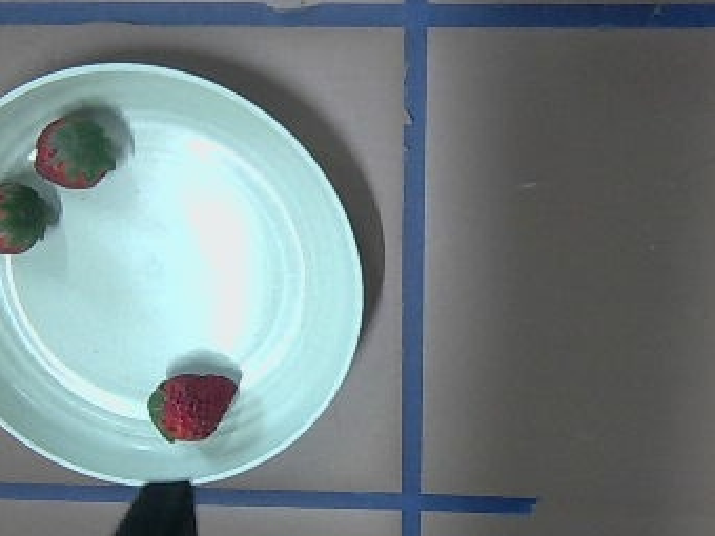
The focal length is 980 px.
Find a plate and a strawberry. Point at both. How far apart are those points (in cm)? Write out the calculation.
Plate: at (207, 259), depth: about 44.5 cm
Strawberry: at (188, 404), depth: about 44.2 cm
Gap across the image: about 6.6 cm
Depth gap = 44.5 - 44.2 = 0.3 cm
Distance = sqrt(gap across the image^2 + depth gap^2) = sqrt(6.6^2 + 0.3^2) = 6.6 cm
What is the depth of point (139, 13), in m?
0.418
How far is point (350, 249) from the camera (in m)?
0.421
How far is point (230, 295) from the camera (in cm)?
44.9
